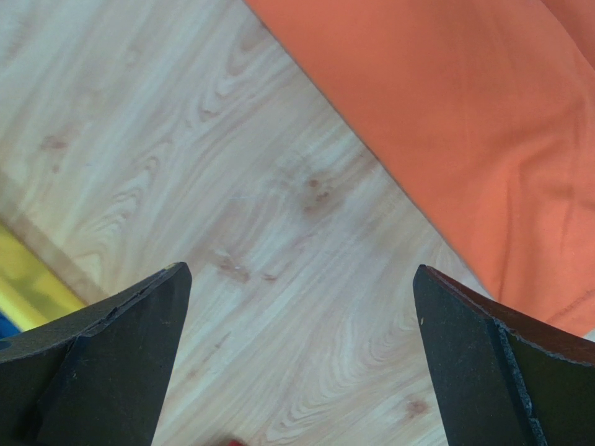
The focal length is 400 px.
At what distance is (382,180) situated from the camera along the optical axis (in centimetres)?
26.5

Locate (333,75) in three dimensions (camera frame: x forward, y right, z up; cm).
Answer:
(26.1, 2.4, 9.6)

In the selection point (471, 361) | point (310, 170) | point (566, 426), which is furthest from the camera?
point (310, 170)

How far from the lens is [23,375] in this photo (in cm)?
6.2

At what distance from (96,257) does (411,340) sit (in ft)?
0.865

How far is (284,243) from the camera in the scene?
11.51 inches

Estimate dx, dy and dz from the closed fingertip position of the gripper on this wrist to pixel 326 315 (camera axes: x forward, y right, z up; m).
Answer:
(0.144, 0.020, -0.047)

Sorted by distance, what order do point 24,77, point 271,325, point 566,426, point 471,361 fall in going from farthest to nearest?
point 24,77 > point 271,325 > point 471,361 > point 566,426

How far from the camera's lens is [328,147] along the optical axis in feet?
0.889

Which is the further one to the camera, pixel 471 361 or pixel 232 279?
pixel 232 279

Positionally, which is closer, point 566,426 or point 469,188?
point 566,426

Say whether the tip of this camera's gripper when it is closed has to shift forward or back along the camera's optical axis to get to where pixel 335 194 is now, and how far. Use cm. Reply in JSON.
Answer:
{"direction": "forward", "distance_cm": 12.7}

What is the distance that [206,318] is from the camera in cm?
32.3

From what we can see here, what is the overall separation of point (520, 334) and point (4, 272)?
367 millimetres

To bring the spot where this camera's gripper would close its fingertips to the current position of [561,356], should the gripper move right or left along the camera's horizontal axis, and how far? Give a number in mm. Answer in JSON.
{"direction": "right", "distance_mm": 45}

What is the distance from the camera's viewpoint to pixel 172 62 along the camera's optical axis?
0.291 metres

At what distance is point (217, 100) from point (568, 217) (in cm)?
24.0

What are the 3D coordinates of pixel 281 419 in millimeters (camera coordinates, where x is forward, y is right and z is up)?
(320, -13, -158)

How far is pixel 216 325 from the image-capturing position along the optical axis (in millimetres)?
321

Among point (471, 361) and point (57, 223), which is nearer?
point (471, 361)

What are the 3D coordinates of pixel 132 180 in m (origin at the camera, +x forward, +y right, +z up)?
(0.318, -0.129, 0.033)

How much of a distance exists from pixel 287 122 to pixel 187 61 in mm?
86

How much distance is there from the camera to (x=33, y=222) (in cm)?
35.4

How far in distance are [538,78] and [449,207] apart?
89 millimetres

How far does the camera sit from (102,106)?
31.4 cm

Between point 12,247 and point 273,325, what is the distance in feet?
0.778

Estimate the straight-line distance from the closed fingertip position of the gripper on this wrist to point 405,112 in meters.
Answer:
0.153
